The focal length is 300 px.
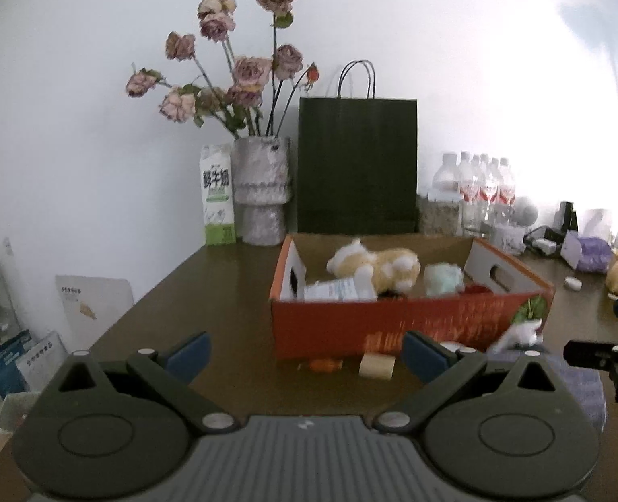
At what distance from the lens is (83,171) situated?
2.491 feet

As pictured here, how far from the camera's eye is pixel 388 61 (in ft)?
2.05

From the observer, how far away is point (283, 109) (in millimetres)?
669

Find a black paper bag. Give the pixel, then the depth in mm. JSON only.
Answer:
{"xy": [355, 167], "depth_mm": 608}

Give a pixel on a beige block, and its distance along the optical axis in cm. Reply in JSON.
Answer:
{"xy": [375, 366], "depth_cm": 26.6}

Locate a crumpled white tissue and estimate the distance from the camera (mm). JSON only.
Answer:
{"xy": [518, 337], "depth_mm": 247}

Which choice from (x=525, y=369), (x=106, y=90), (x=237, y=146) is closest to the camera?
(x=525, y=369)

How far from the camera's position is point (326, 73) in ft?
2.12

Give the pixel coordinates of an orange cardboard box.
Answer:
(406, 324)

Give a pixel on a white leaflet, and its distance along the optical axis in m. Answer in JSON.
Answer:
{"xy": [338, 289], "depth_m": 0.327}

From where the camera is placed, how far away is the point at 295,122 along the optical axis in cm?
67.8

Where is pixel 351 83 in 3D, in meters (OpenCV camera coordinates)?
(0.104, -0.411, 0.653)

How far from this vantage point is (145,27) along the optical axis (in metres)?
0.61

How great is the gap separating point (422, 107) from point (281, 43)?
39.1 cm

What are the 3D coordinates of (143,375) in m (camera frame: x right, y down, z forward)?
(-0.048, 0.036, 0.072)

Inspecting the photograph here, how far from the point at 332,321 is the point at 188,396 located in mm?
215

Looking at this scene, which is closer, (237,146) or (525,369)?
(525,369)

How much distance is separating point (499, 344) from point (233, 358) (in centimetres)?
28.3

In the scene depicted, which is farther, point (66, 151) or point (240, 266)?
point (66, 151)

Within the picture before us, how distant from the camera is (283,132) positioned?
0.69 meters

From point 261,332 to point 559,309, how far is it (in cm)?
45.9

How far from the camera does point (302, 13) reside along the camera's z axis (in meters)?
0.59

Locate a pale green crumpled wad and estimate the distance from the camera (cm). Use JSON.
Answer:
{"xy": [443, 277], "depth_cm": 36.4}
